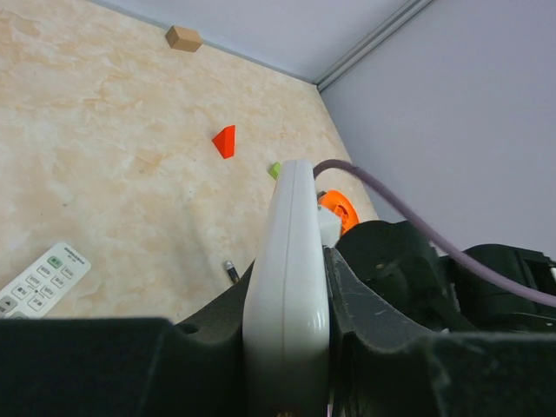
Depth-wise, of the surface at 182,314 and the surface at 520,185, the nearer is the surface at 182,314.
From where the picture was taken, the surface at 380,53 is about 894 mm away.
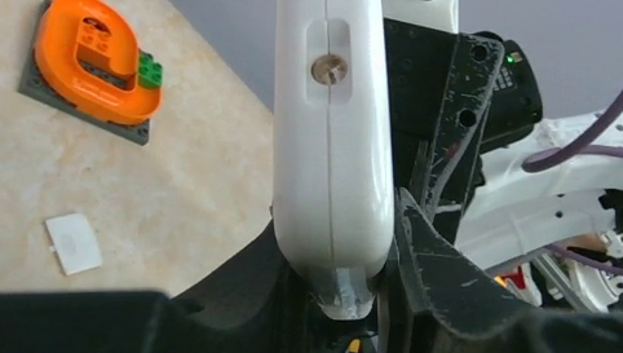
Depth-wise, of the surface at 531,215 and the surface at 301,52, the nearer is the surface at 301,52.
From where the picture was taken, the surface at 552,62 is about 738 mm away.
